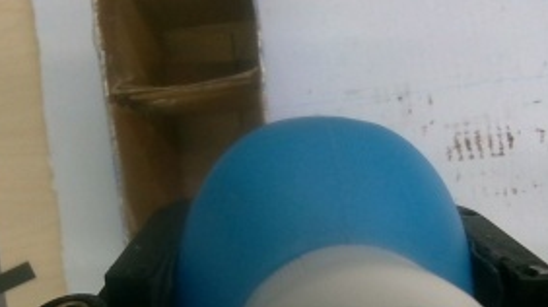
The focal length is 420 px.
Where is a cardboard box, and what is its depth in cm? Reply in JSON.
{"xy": [173, 10], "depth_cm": 38.1}
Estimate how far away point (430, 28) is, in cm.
43.3
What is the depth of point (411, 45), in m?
0.43
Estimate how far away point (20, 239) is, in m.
0.47
